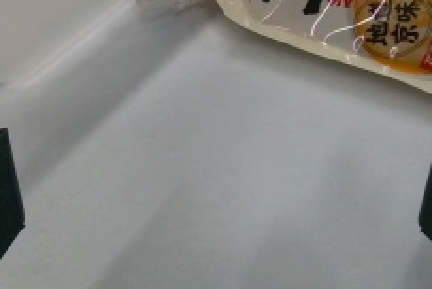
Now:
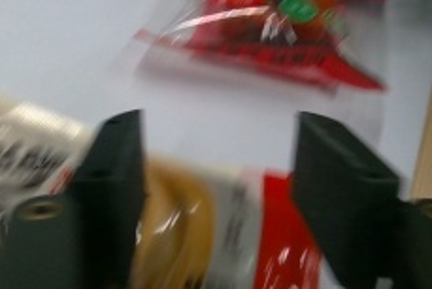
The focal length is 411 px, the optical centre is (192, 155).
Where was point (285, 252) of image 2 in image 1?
out of view
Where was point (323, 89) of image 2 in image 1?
out of view
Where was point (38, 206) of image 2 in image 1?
on the gripper
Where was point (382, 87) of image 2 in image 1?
out of view
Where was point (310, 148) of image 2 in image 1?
on the gripper
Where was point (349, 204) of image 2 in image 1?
on the gripper
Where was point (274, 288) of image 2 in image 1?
out of view
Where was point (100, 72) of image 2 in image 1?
out of view
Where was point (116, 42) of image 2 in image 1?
out of view
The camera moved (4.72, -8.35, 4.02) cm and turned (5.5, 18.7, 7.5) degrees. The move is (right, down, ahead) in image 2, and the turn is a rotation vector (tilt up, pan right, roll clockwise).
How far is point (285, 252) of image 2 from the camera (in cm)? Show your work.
In image 1: out of view, so can't triangulate
Estimated depth ≈ 13.0 cm
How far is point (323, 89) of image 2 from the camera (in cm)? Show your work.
In image 1: out of view, so can't triangulate
Estimated depth ≈ 19.9 cm
